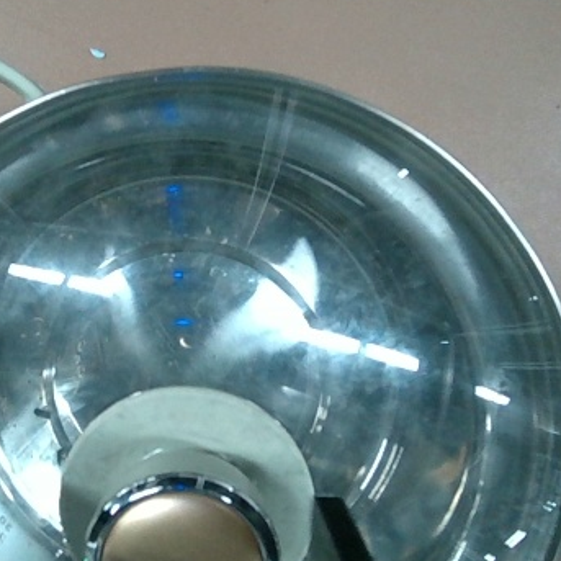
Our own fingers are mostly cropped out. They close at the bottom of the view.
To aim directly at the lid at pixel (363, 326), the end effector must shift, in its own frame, up.
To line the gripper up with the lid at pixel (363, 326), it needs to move 7cm to the right.
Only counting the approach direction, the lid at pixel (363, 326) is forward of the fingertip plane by 6cm.
